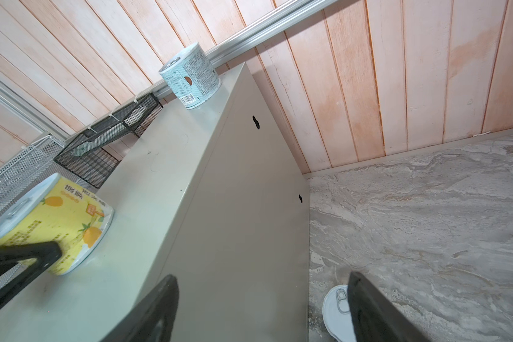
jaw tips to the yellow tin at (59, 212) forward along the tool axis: 0.09 m
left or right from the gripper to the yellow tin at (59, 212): left
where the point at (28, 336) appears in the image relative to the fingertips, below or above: below
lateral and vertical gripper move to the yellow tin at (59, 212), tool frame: 0.18 m to the left; 0.03 m down
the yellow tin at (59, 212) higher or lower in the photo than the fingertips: higher
